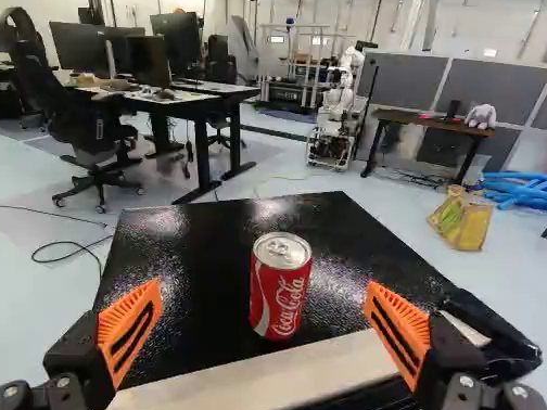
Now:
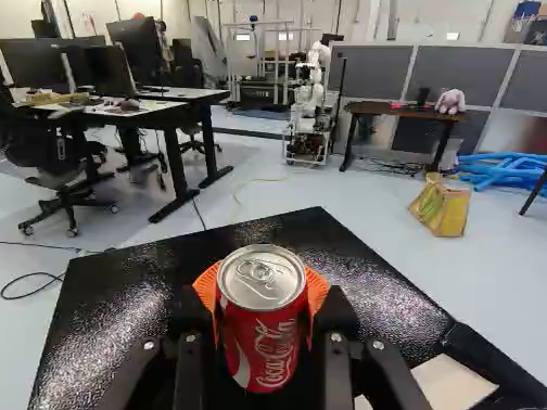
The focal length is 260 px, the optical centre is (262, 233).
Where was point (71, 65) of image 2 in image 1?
[113, 52]
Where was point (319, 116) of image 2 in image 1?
[346, 121]
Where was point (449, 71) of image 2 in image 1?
[483, 86]
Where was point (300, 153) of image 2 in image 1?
[322, 156]
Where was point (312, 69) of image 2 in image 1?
[343, 73]
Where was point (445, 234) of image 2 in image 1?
[462, 247]
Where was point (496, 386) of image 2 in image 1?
[489, 339]
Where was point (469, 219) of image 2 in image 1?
[488, 235]
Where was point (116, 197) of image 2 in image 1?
[143, 181]
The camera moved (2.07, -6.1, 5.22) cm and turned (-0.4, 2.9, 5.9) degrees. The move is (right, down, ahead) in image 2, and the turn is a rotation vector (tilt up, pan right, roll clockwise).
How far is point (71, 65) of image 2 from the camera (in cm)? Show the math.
Match in image 1: (113, 52)
Lens distortion: small
With the camera's turn undone = (113, 52) rotated by (0.4, -2.9, -5.9) degrees = (75, 61)
Parallax in x = 75 - 71 = 4 px, too small to triangulate
Estimated depth: about 205.1 cm
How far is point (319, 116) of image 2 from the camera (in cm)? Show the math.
Match in image 1: (346, 121)
Lens distortion: small
With the camera's turn undone = (346, 121) rotated by (0.4, -2.9, -5.9) degrees = (320, 113)
Parallax in y = 113 - 116 = -3 px, too small to triangulate
Estimated depth: about 289.4 cm
